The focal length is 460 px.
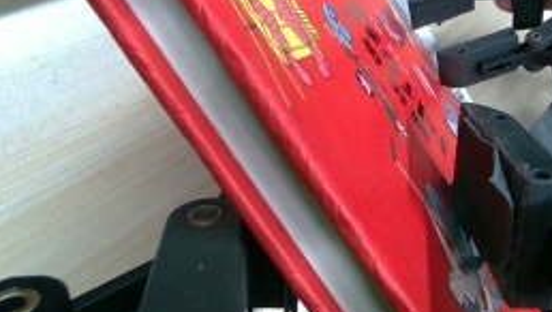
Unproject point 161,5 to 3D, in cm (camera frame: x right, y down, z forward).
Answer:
(-1.5, -2.1, 6.5)

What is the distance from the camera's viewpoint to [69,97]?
0.200 meters

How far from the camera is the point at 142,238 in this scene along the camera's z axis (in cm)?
19.8

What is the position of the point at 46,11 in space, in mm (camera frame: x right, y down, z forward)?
(-95, -61, 204)

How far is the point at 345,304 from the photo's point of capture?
0.229ft

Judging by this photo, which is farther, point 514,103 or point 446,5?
point 514,103

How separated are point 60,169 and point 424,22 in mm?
199

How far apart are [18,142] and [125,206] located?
1.78 inches

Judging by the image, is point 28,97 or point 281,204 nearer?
point 281,204

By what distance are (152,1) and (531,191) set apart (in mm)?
65

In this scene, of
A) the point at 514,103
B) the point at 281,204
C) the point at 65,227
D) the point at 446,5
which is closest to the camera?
the point at 281,204

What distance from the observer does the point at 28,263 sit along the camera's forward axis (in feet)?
0.593

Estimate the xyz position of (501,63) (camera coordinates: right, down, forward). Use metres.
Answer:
(0.112, -0.046, 0.214)

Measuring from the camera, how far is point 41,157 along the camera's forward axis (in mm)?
191

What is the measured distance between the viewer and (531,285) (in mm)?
78

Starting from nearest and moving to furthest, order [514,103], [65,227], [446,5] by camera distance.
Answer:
1. [65,227]
2. [446,5]
3. [514,103]

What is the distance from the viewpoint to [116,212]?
19.7 cm

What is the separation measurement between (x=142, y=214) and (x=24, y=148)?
50 mm

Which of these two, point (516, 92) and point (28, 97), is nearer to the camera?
point (28, 97)

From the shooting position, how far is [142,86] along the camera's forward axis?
21.4 centimetres

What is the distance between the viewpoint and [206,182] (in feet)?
0.705

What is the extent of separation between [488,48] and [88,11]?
18.5 centimetres
